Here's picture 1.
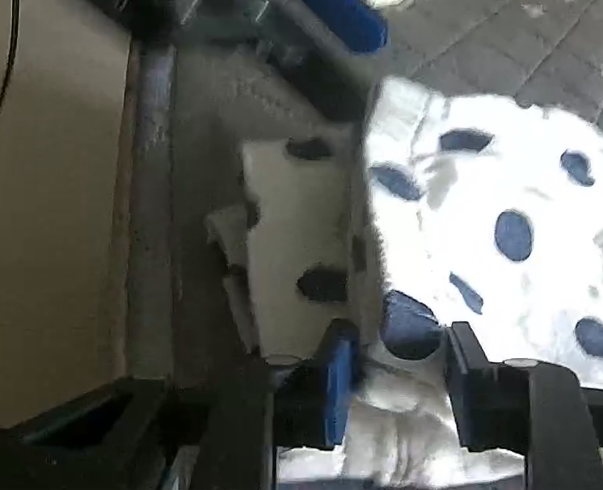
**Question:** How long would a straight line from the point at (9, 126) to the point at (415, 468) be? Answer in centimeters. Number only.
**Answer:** 122.0

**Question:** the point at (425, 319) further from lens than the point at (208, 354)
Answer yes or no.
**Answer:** no

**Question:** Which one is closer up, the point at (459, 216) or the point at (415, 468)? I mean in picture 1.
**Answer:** point at (415, 468)

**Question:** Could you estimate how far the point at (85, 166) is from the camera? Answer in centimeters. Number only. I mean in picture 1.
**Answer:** 112.7

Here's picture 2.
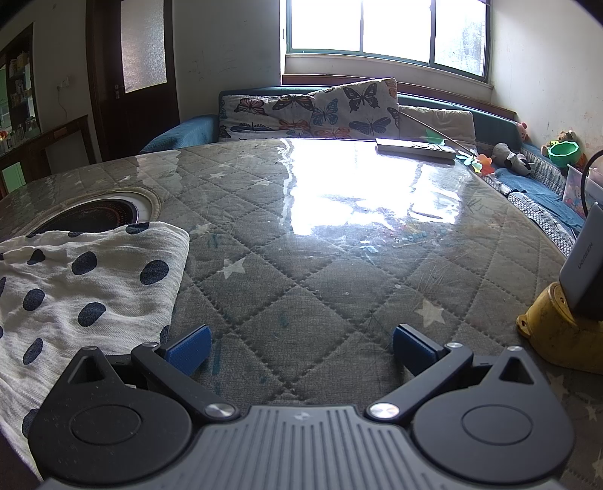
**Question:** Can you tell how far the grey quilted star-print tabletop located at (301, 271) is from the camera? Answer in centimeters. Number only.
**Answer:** 21.6

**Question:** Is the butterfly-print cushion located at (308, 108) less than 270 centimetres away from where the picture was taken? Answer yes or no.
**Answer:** yes

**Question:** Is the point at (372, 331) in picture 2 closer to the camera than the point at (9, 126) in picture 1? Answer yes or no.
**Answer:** yes

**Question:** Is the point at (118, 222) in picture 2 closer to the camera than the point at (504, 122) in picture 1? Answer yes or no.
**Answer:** no

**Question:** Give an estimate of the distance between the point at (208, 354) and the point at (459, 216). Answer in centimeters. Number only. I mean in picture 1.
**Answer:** 10.3

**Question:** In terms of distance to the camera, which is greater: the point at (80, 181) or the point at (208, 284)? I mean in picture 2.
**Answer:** point at (80, 181)

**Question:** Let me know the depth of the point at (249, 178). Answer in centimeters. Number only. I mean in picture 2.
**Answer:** 37.6

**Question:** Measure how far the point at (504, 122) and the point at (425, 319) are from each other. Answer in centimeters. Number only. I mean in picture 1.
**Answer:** 14.4

